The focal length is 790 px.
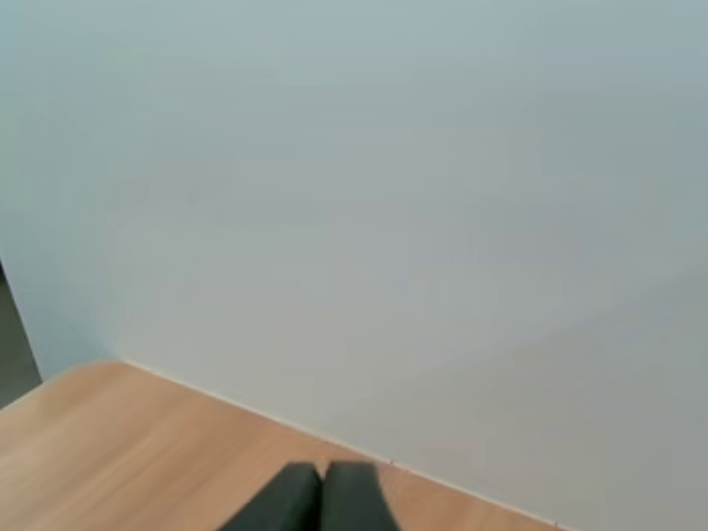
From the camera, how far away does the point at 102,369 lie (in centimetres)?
76.9

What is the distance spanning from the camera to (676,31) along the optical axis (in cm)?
37.2

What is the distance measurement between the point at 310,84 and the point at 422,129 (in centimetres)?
8.2

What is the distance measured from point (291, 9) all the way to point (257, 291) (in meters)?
0.23

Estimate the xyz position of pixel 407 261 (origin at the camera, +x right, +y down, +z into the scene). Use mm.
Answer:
(37, -3, 528)

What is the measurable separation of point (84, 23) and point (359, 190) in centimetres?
24.7

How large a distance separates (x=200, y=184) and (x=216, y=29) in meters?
0.12

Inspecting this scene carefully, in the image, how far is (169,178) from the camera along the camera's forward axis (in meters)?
0.62

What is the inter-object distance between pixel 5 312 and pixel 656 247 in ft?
7.33

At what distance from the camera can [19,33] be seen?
63.9cm

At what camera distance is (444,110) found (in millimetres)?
461

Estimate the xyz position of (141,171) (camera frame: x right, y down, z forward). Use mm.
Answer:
(-166, -73, 634)

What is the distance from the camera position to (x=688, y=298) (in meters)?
0.43

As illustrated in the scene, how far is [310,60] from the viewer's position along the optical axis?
0.50 meters

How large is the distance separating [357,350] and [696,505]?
258 millimetres

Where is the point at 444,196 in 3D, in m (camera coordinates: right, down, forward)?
(0.057, -0.043, 0.489)

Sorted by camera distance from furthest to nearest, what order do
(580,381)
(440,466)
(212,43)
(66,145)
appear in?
1. (66,145)
2. (440,466)
3. (212,43)
4. (580,381)

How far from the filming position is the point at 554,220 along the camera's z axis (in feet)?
1.49

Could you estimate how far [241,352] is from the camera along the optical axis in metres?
0.67

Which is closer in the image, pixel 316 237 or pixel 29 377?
pixel 316 237

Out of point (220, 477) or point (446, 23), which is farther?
point (220, 477)

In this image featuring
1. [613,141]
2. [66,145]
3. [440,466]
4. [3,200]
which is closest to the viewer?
[613,141]

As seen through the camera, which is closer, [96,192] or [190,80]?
[190,80]
